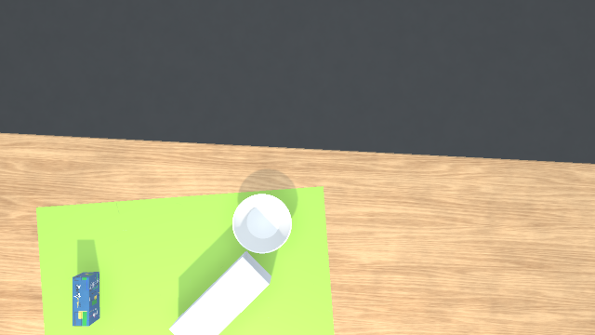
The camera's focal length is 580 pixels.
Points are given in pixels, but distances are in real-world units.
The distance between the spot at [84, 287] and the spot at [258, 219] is 33.2cm.
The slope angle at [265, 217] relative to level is 0°.
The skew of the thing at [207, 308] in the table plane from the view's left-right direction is 45°.
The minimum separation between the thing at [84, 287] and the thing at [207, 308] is 14.6cm.
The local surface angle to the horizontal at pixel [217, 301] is 0°.
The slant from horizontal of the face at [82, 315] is 0°.
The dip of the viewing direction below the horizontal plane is 89°.
